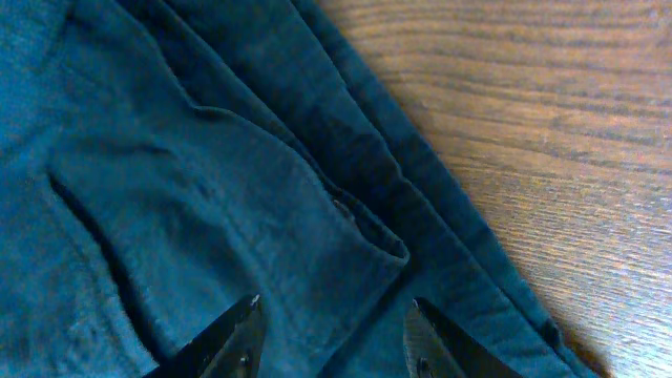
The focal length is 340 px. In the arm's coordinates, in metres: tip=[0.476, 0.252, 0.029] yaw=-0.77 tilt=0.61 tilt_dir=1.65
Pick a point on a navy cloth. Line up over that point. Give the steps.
Navy cloth: at (225, 173)
Spot straight below the gripper: (362, 289)
Error right in the picture ≈ -0.055 m
Error up in the picture ≈ 0.038 m
Picture right, in the arm's axes = (cos(yaw), sin(yaw)) = (cos(-0.77), sin(-0.77)) = (0.718, -0.696)
Picture up, in the arm's axes = (-sin(yaw), cos(yaw)) = (0.696, 0.718)
Move = error right · picture right + error up · picture up = -0.055 · (0.718, -0.696) + 0.038 · (0.696, 0.718) = (-0.013, 0.066) m
New position = tip + move = (0.476, 0.252) + (-0.013, 0.066) = (0.463, 0.318) m
Distance to move = √((-0.013)² + 0.066²) = 0.067 m
Already lined up (within 0.02 m)? 0.067 ≥ 0.02, so no
